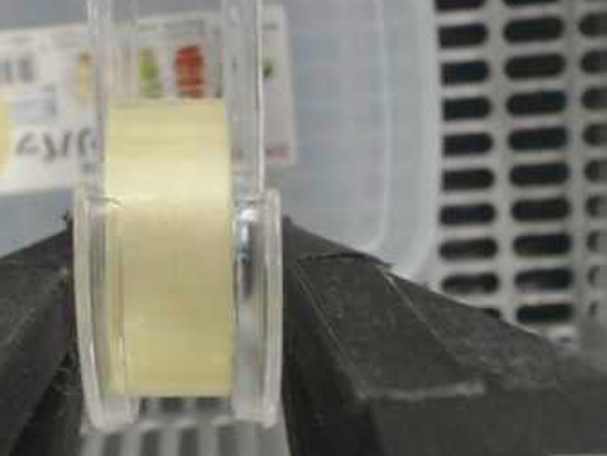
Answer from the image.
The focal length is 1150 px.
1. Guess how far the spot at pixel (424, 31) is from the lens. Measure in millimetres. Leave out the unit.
377
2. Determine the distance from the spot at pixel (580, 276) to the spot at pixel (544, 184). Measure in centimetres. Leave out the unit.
4.0
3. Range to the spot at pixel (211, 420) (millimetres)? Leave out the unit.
460
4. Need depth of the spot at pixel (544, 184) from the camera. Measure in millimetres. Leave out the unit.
473
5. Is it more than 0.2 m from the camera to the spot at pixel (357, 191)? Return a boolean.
true
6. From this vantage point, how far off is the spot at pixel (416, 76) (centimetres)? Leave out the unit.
38.0
